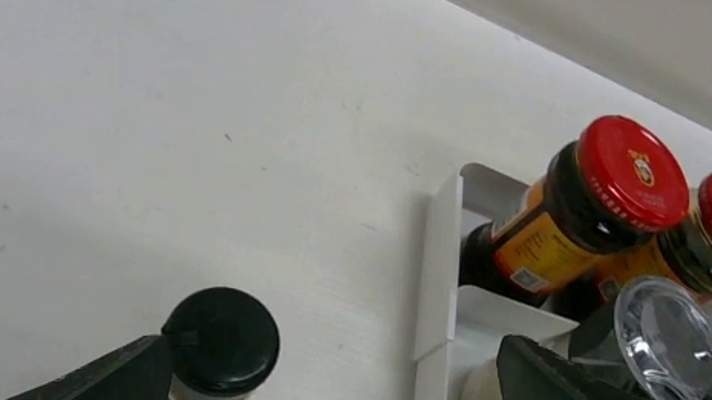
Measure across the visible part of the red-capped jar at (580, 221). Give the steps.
Physical size: about 11.9 cm
Opposite edges: (501, 293), (664, 146)
Apparent size = sqrt((664 - 501)^2 + (293 - 146)^2) = 219 px
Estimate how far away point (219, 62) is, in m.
0.40
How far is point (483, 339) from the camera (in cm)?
38.1
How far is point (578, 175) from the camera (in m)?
0.29
